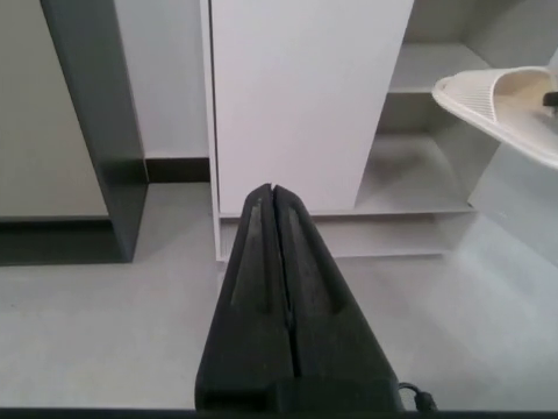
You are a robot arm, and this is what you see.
Prompt: Which one is more in the foreground, pixel x=424, y=235 or the white slippers at pixel x=522, y=99? Answer in a sentence.
Response: The white slippers at pixel x=522, y=99 are closer to the camera.

Prompt: If you stretched a string from pixel x=248, y=18 straight to the white slippers at pixel x=522, y=99, how long would it be? Tell me briefly.
Response: 32.3 centimeters or so.

Prompt: Tell me the distance from the viewpoint to pixel x=176, y=185. Tell me briefly.
Response: Maybe 88.8 centimeters.

